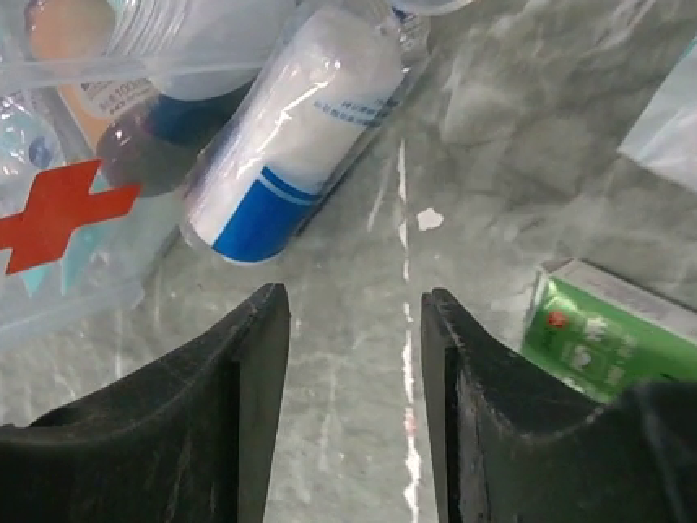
Input: I want to know how far pixel column 558, row 358 is from the camera. Report lengths in inches.
Output: 5.6
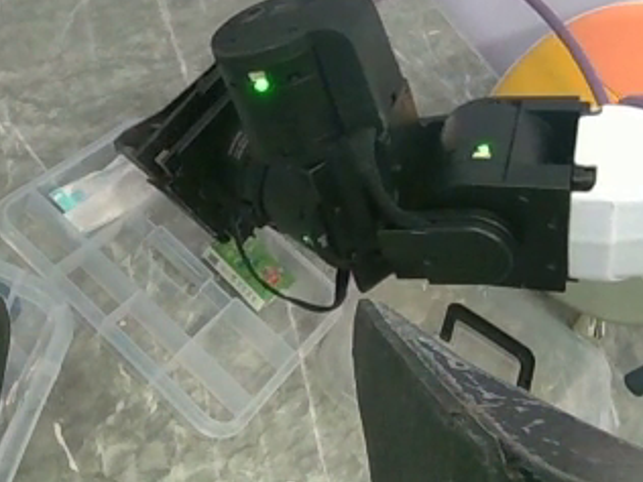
Input: I want to know how far pixel column 216, row 245 is from the camera. Report lengths in inches.
Output: 22.2
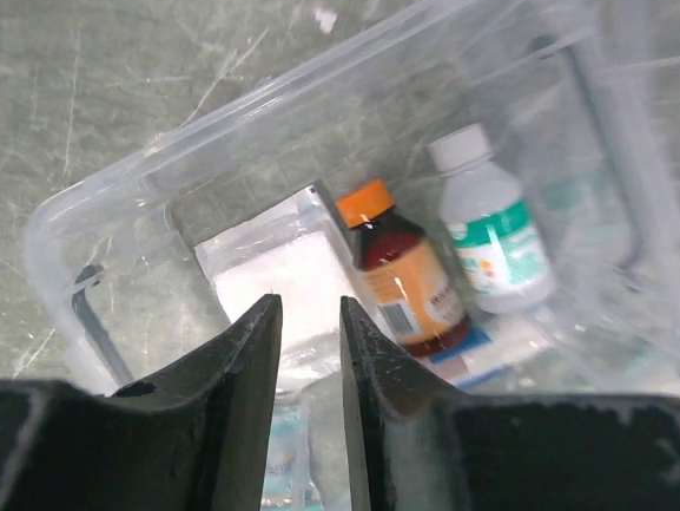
Input: I want to know how far pixel column 269, row 259 is from the camera. Report lengths in inches.
Output: 10.8
